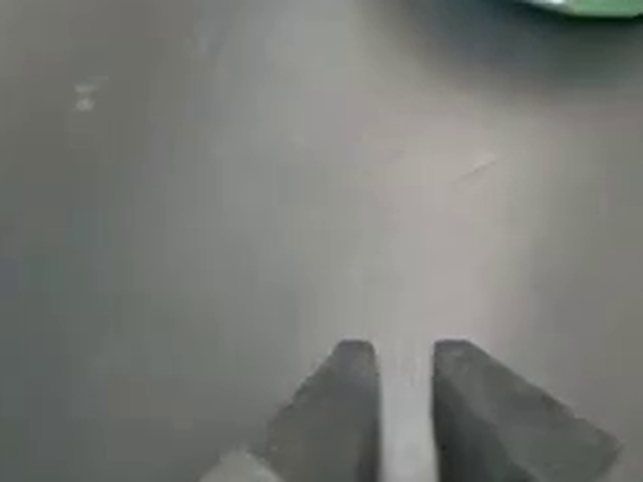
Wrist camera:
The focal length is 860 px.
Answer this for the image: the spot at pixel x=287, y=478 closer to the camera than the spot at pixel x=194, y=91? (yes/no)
yes

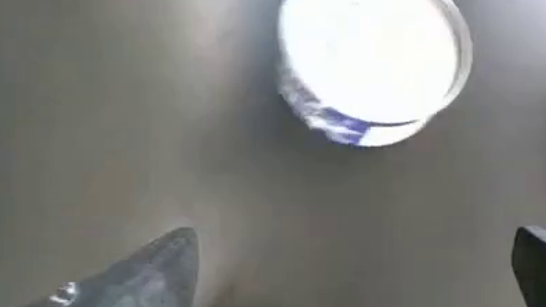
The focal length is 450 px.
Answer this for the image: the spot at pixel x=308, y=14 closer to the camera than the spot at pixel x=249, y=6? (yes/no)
yes

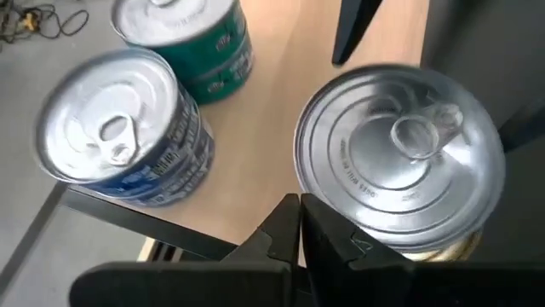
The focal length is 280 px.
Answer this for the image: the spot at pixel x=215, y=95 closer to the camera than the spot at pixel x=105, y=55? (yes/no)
no

